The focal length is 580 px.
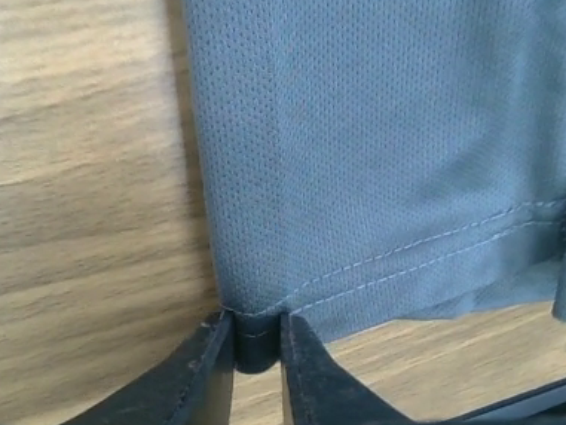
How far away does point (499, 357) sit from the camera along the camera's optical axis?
198mm

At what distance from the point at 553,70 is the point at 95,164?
0.368ft

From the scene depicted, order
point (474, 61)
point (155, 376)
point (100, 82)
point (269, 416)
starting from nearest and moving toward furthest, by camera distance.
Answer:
1. point (155, 376)
2. point (100, 82)
3. point (474, 61)
4. point (269, 416)

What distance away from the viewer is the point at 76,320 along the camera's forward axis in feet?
0.450

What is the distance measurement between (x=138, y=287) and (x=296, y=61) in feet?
0.211

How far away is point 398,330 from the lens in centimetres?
17.6

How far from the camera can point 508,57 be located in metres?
0.144

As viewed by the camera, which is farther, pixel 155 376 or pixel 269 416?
pixel 269 416

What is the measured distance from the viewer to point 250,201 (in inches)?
5.33

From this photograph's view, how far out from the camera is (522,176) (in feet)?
0.529

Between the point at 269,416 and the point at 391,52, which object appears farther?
the point at 269,416

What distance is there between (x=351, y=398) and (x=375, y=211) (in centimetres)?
7.0

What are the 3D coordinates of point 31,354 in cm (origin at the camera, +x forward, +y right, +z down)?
(13.6, -6.0, 3.4)

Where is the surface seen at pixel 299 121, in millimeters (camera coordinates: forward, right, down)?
(135, 4, -21)

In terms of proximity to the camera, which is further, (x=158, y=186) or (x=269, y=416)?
(x=269, y=416)

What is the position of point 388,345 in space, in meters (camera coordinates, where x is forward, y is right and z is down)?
(0.177, 0.032, 0.041)

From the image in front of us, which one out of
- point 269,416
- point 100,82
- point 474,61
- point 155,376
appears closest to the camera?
point 155,376

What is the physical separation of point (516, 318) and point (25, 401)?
152 mm

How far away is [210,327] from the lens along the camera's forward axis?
12.9 cm

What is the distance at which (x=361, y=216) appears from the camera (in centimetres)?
15.0

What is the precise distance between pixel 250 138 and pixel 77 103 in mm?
37

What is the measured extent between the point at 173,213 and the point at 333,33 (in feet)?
0.176

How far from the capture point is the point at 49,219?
12.6 centimetres
